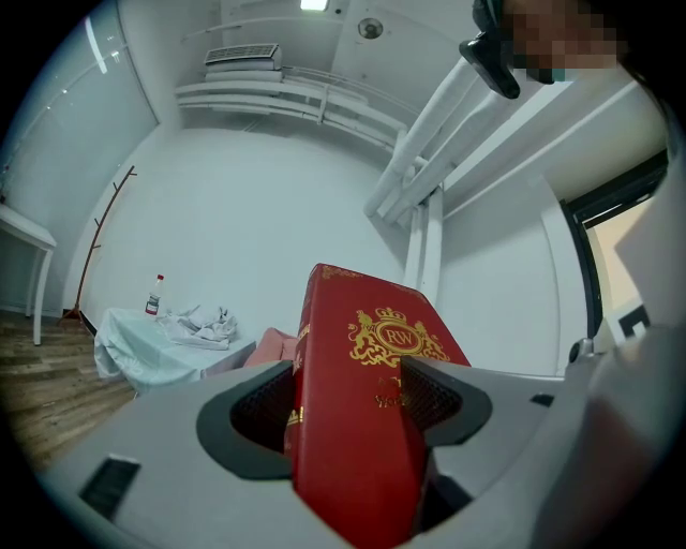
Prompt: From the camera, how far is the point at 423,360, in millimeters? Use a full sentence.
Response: The distance from the camera to the point at 423,360 is 96 millimeters.

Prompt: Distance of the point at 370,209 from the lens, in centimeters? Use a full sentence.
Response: The range from the camera to the point at 370,209 is 131.7 centimeters.

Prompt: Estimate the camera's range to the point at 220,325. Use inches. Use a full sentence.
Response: In camera coordinates, the point at 220,325 has a depth of 26.2 inches.

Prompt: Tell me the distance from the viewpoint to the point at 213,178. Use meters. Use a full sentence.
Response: The estimated depth of the point at 213,178 from the camera is 1.077 meters.

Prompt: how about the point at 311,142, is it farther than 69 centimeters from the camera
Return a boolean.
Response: True

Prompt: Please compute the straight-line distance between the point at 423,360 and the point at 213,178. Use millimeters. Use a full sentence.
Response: From the point at 423,360 to the point at 213,178 it is 1830 millimeters.

